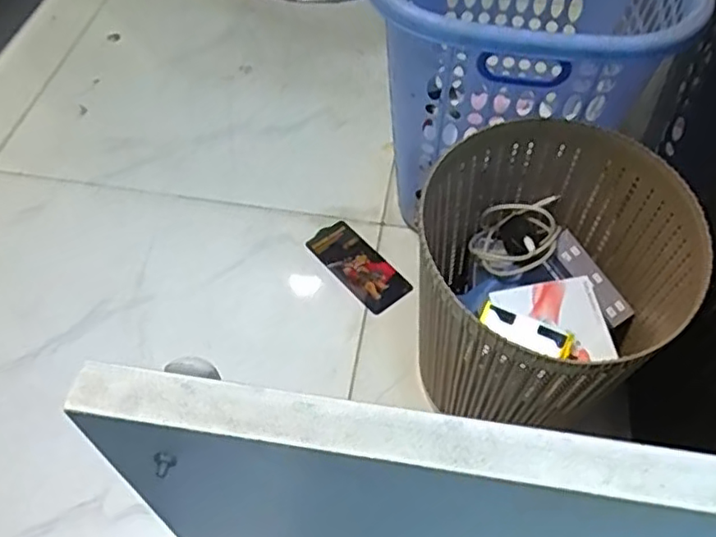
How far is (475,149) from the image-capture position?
0.62 metres

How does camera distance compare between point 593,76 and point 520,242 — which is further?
point 520,242

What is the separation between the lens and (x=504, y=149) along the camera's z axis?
63.5 centimetres

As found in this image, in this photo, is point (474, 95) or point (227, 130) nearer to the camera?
point (474, 95)

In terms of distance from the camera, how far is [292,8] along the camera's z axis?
1.10m

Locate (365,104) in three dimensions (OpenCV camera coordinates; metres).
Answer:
(0.012, -0.257, 1.007)

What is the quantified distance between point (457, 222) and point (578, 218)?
127mm

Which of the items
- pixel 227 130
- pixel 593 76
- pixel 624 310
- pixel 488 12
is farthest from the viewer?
pixel 227 130

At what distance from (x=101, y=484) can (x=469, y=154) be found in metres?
0.52

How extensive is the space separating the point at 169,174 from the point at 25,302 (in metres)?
0.26

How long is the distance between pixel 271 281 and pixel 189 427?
645 mm

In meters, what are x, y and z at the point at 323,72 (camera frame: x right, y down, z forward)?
(-0.056, -0.315, 1.029)

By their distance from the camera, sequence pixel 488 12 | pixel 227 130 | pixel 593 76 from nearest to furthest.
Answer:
pixel 593 76 → pixel 488 12 → pixel 227 130

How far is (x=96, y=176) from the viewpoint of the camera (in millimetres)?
910

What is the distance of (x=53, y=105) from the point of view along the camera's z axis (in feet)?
3.23

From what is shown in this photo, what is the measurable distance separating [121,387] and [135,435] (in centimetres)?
1.8

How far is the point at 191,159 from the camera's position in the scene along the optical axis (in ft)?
3.09

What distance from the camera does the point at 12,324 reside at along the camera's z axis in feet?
2.60

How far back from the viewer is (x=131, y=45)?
1.07 metres

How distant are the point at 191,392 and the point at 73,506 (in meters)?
0.57

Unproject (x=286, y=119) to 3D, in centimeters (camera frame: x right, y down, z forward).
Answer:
(-11.1, -23.3, 100.4)

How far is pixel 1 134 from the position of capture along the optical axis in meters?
0.94

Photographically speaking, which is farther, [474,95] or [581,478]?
[474,95]
